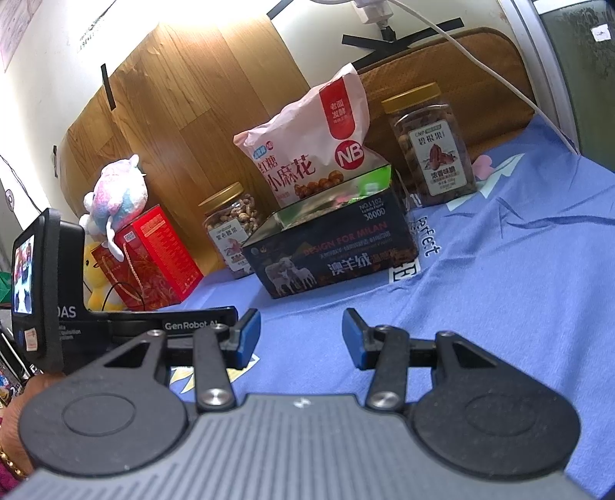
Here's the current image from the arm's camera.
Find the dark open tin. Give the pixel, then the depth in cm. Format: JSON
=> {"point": [326, 253], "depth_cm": 31.5}
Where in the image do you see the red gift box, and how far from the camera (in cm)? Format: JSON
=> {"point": [153, 257], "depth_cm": 50.3}
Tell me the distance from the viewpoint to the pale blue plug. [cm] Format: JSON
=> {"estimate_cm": null}
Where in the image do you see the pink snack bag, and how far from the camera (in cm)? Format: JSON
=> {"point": [307, 150], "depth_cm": 40.5}
